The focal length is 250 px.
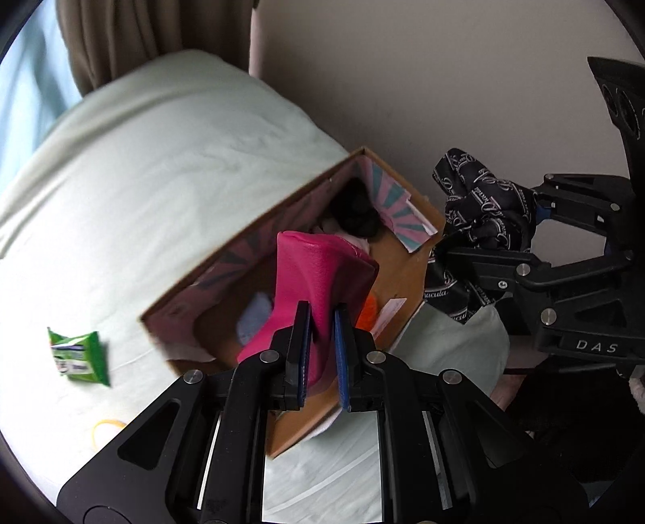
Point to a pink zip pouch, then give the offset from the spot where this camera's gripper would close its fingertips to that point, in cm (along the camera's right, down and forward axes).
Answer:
(319, 274), offset (-0.1, -2.3, -2.1)

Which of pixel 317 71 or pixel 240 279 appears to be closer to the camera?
pixel 240 279

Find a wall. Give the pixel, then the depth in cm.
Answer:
(443, 81), 31.2 cm

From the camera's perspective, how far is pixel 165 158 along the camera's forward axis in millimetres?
311

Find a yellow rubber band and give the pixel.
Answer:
(107, 427)

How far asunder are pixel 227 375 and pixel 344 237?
0.26 metres

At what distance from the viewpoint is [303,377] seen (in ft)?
0.24

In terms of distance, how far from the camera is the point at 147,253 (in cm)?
26.4

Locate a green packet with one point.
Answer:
(79,357)

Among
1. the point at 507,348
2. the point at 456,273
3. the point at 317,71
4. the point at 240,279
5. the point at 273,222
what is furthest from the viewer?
the point at 317,71

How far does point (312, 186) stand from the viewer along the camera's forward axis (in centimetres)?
24.9

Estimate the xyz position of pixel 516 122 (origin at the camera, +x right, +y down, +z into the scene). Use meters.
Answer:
(0.311, -0.203, 0.261)

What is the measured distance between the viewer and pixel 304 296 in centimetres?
12.2

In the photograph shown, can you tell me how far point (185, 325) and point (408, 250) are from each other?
0.29m

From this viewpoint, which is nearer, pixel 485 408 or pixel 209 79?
pixel 485 408

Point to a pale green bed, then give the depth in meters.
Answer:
(161, 169), 0.304 meters

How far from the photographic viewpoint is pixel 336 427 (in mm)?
239

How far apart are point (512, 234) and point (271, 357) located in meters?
0.12

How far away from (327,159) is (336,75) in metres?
0.26

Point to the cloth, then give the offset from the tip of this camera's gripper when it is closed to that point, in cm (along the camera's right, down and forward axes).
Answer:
[487, 214], offset (8.5, -5.3, -2.5)

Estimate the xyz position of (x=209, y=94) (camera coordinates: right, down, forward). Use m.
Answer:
(-0.213, -0.293, 0.366)

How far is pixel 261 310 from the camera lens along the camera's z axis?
0.26m

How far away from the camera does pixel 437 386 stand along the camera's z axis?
0.06 metres
